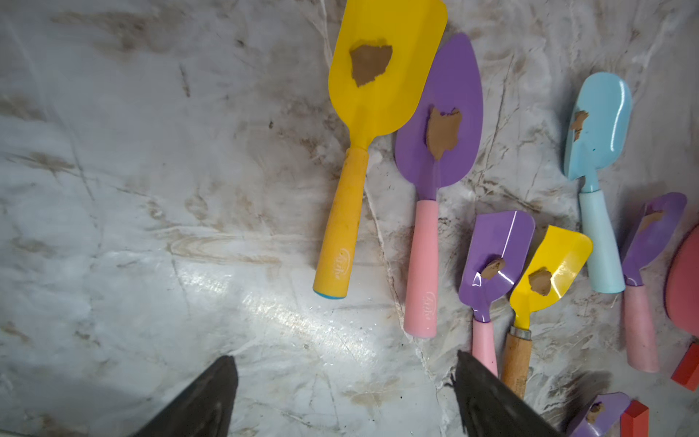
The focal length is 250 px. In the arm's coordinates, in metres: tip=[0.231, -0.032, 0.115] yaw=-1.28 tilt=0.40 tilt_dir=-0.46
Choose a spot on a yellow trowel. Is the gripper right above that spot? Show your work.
Yellow trowel: at (378, 75)
Spot straight below the gripper: (314, 284)
Gap right in the image ≈ 0.052 m
Gap up in the image ≈ 0.136 m
Image right, in the arm's axes = (cos(yaw), sin(yaw)) = (cos(-1.28), sin(-1.28)) = (0.287, -0.958)
Image up, in the arm's axes = (-sin(yaw), cos(yaw)) = (0.958, 0.287)
Move = gap right × image right + gap up × image up = 0.052 × (0.287, -0.958) + 0.136 × (0.958, 0.287) = (0.145, -0.011) m
Goal = tip + move = (0.231, -0.032) + (0.145, -0.011) = (0.376, -0.043) m
Length of the move = √(0.145² + (-0.011)²) = 0.145 m
Lined up (within 0.02 m)? 0.145 ≥ 0.02, so no
